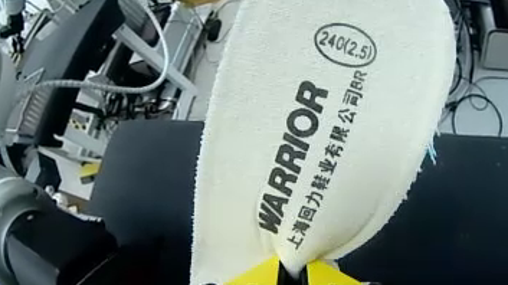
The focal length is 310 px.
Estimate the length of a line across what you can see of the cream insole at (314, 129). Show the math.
Physical size ≈ 7.1 cm
Endpoints: (208, 99), (421, 160)
Size in pixels = √((421 - 208)² + (160 - 99)²) = 222 px
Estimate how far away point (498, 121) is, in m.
0.876
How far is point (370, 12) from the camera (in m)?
0.079
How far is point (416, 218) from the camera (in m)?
0.270
